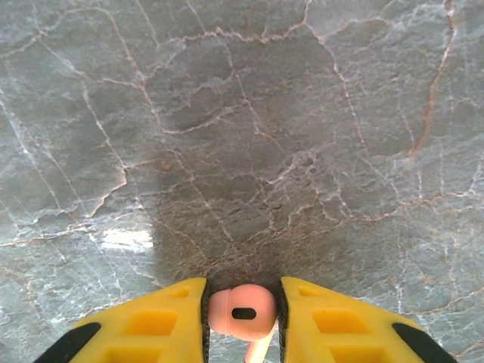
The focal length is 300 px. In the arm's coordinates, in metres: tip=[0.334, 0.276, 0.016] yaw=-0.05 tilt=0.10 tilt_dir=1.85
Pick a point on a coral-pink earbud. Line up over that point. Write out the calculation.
Coral-pink earbud: at (243, 313)
Where the gripper would land: (246, 290)
Error right in the picture ≈ 0.000 m
Error up in the picture ≈ -0.001 m
Picture right, in the arm's axes = (cos(yaw), sin(yaw)) = (cos(-0.05), sin(-0.05)) = (0.999, -0.050)
Picture up, in the arm's axes = (-sin(yaw), cos(yaw)) = (0.050, 0.999)
Move = error right × picture right + error up × picture up = 0.000 × (0.999, -0.050) + (-0.001) × (0.050, 0.999) = (0.000, -0.001) m
Goal = tip + move = (0.334, 0.276) + (0.000, -0.001) = (0.334, 0.275) m
Distance to move = √(0.000² + (-0.001)²) = 0.001 m
Lined up before moving (within 0.02 m)? 0.001 < 0.02, so yes
